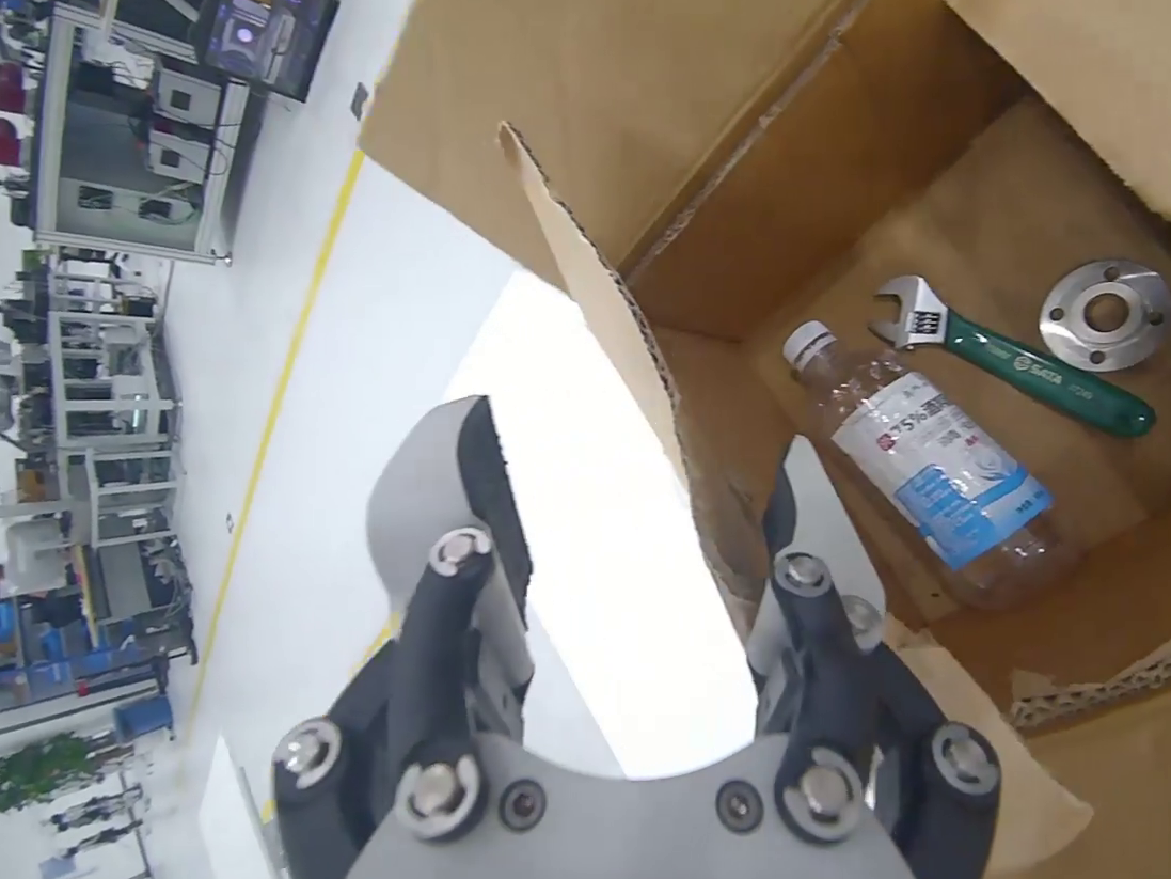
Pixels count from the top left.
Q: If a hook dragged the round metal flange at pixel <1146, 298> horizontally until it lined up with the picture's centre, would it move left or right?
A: left
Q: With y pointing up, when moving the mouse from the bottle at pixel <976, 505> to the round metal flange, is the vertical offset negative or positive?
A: positive
